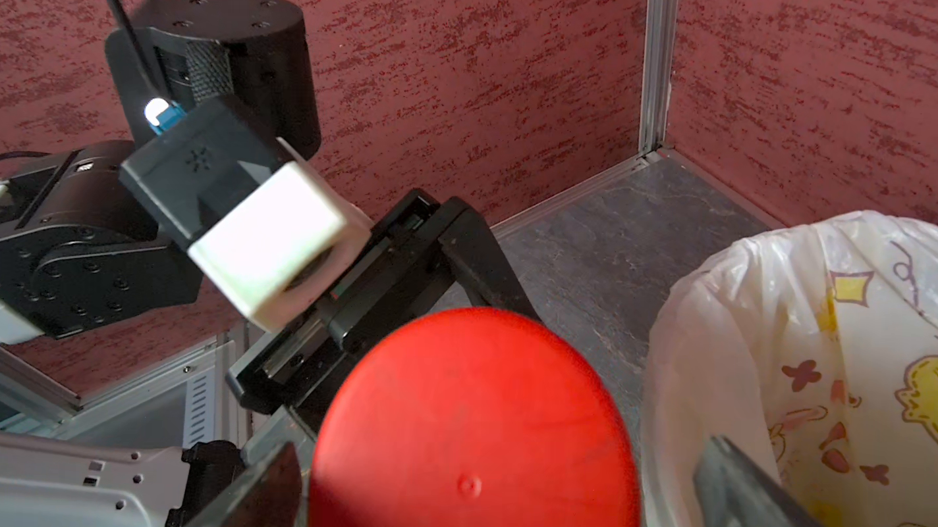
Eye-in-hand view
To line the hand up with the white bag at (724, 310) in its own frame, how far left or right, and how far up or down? 12.2 cm right, 6.0 cm down
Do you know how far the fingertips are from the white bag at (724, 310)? 18.8 cm
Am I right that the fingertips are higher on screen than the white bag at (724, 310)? no
